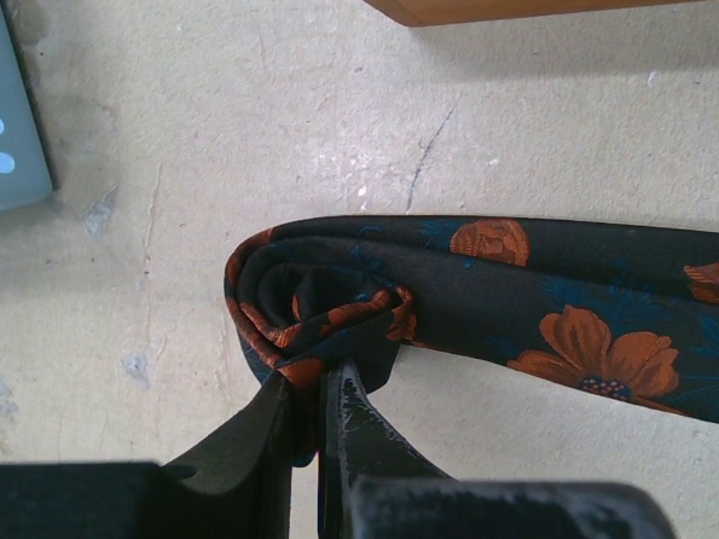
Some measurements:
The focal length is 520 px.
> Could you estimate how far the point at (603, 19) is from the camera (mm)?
The depth is 140 mm.
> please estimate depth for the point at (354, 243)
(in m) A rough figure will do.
0.17 m or so.
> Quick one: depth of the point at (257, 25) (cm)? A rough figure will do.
About 18 cm from the camera.
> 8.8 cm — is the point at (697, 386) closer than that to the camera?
No
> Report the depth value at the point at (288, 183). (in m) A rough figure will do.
Roughly 0.18 m.
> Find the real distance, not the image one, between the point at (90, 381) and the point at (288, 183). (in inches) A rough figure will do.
About 6 in apart.
